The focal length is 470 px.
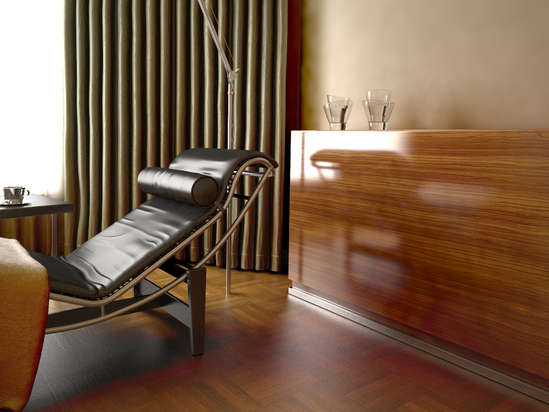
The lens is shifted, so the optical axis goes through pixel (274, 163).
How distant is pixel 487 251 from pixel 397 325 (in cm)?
57

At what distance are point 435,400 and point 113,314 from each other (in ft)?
3.71

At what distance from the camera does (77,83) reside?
313 centimetres

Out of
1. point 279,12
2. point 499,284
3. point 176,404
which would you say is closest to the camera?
point 176,404

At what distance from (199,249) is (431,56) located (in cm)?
190

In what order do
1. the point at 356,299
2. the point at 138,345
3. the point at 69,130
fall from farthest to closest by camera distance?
the point at 69,130 → the point at 356,299 → the point at 138,345

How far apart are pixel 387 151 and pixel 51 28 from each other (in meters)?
2.43

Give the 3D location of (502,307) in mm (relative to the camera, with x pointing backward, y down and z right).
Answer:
(-1650, 501, 795)

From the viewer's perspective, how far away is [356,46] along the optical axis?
275 cm

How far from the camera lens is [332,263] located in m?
2.32

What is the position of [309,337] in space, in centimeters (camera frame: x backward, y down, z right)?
(-204, 75, 15)

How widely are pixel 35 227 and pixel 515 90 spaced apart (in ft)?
9.69

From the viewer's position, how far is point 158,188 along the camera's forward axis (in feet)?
6.81

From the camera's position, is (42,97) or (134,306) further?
(42,97)

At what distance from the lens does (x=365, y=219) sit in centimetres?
214

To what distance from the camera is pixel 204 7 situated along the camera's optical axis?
2390 millimetres

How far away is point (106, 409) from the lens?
1474 mm

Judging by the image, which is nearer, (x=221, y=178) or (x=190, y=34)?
(x=221, y=178)

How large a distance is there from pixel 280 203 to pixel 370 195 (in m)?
0.94

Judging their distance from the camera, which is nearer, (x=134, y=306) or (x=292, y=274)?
(x=134, y=306)

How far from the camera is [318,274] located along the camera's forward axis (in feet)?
7.88

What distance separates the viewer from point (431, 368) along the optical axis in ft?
5.82

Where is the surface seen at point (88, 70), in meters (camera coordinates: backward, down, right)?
(-3.16, -0.62, -1.24)
